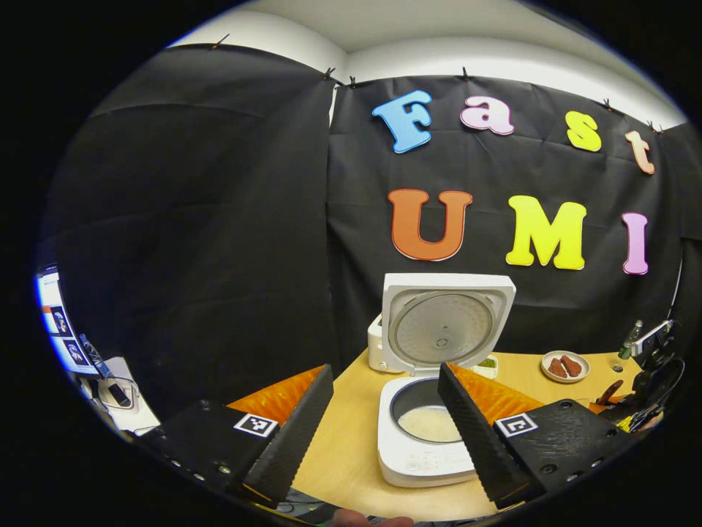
(1) How far does pixel (472, 157) lie from the point of view of this shot? In inches, please.
Solution: 27.6 inches
(2) Give the range difference of pixel (343, 187) relative to pixel (505, 170). In inches, please.
Solution: 9.5 inches
(3) Please compute the straight-line distance between pixel (505, 170) and pixel (343, 187). In inches, please.
Solution: 25.1 inches
(4) 55 inches — is pixel (302, 235) closer than that to the camera?
Solution: Yes
(5) how far is it pixel (369, 348) to pixel (559, 408)
In inches, please.
Solution: 24.9 inches
